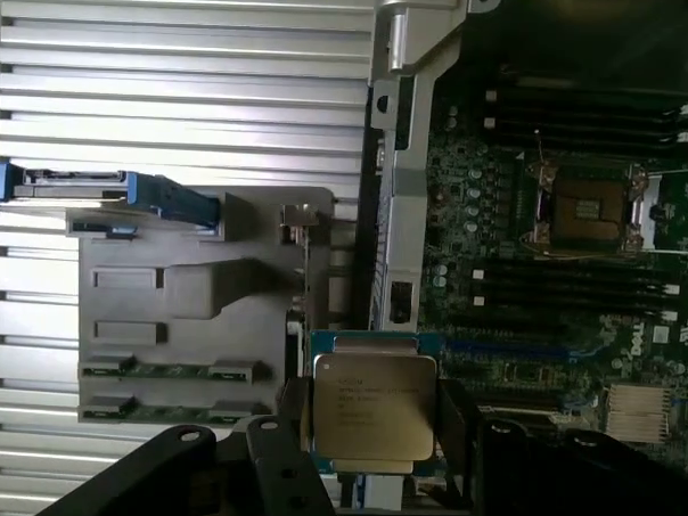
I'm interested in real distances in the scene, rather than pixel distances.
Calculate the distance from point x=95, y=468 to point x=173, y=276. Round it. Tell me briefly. It comes to 0.26m.
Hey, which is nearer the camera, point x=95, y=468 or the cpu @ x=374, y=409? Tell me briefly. The cpu @ x=374, y=409, it seems.
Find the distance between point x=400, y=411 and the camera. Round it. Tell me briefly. Roughly 0.14m from the viewpoint.
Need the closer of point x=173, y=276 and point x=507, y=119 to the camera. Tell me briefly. Point x=173, y=276 is nearer the lens.
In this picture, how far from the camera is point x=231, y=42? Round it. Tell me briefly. Roughly 0.38m.
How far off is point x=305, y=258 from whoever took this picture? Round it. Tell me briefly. It's about 0.30m away.
